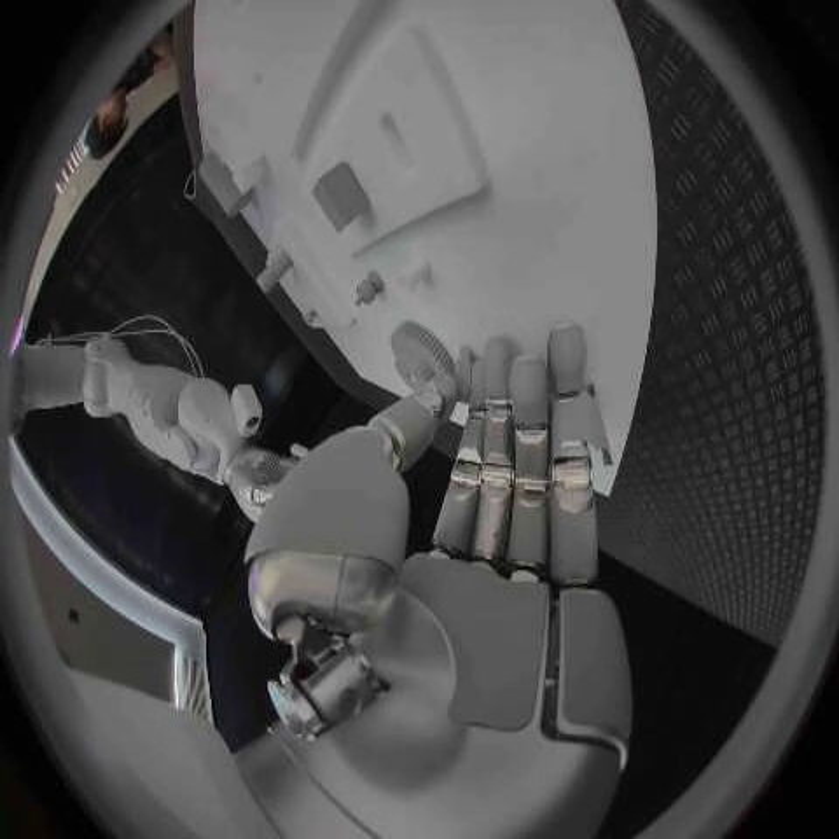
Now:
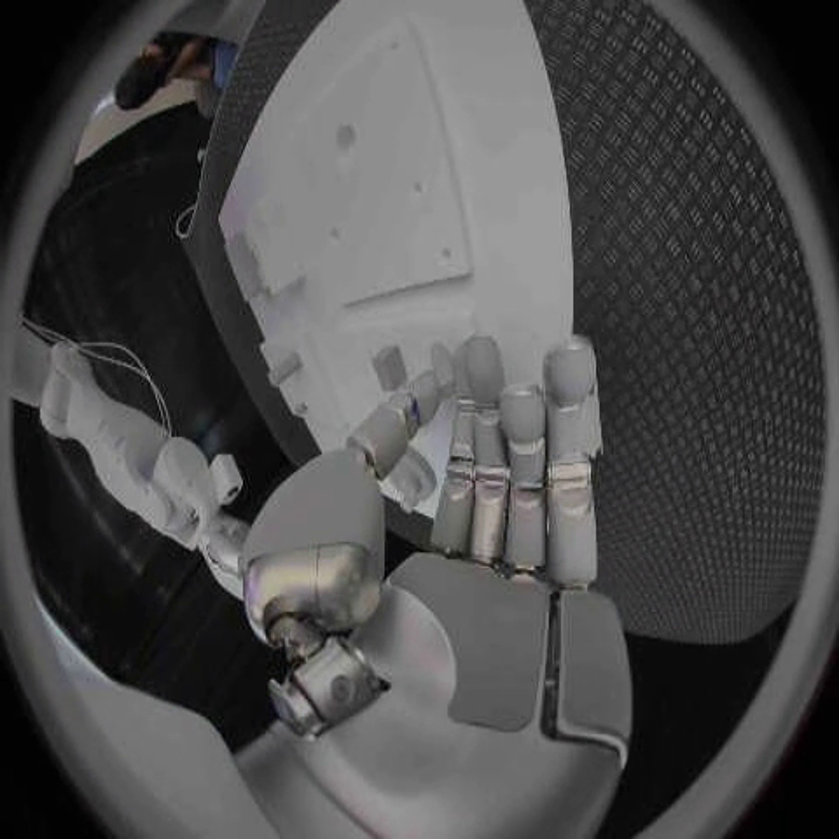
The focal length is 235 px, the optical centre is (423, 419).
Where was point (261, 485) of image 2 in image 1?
[321, 413]
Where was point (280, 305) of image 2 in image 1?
[265, 206]
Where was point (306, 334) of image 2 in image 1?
[286, 221]
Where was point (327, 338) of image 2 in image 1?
[303, 214]
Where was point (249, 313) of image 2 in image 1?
[255, 235]
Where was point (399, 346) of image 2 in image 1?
[348, 165]
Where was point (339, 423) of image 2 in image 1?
[343, 317]
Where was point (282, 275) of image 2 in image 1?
[240, 165]
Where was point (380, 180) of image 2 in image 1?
out of view
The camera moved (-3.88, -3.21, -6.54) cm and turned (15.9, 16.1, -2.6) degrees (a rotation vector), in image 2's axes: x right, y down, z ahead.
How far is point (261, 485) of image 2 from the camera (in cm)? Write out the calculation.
Same point in image 1: (321, 413)
Lens distortion: too large to triangulate
Depth by eye ≈ 129.1 cm
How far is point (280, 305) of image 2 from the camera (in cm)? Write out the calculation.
Same point in image 1: (265, 206)
Lens distortion: too large to triangulate
Depth by eye ≈ 22.7 cm
